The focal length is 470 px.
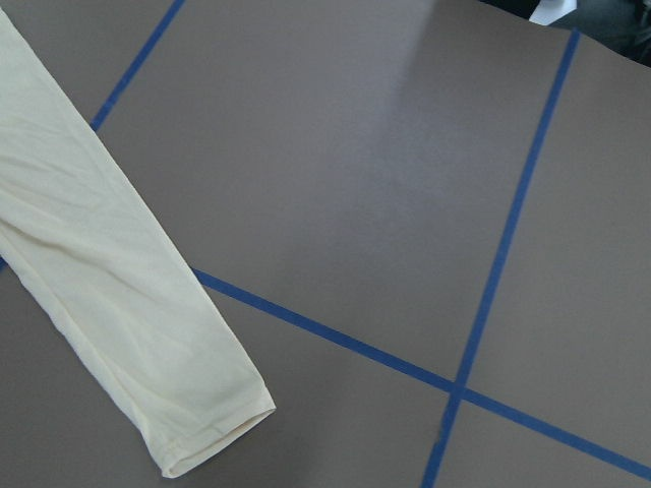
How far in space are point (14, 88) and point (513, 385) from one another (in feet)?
1.76

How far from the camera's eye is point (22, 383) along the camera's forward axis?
378 mm

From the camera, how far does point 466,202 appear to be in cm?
44.4

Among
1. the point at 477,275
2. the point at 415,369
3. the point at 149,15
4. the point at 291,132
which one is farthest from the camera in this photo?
the point at 149,15

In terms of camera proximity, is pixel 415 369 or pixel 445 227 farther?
pixel 445 227

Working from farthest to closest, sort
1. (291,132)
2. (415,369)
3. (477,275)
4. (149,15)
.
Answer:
(149,15) → (291,132) → (477,275) → (415,369)

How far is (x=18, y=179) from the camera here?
1.402 feet

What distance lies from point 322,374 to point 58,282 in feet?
0.79

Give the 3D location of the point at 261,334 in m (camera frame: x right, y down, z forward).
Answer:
(-0.055, 0.078, 0.399)

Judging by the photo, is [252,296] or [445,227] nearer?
[252,296]

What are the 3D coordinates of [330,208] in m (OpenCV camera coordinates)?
(0.003, -0.031, 0.435)

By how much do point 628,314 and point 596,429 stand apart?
0.348 feet

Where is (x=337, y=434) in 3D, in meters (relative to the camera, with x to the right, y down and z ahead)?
(0.008, 0.155, 0.378)

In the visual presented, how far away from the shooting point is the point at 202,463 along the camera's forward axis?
36.8 centimetres

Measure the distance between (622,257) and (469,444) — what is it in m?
0.22

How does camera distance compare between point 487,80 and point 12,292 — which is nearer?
point 12,292

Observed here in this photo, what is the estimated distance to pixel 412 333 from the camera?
405 mm

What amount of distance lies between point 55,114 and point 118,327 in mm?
219

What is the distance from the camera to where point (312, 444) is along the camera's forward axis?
37.5 centimetres

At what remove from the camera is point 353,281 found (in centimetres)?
41.6

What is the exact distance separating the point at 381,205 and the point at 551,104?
0.696 feet

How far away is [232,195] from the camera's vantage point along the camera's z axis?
43.4cm

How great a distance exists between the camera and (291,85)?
18.55 inches
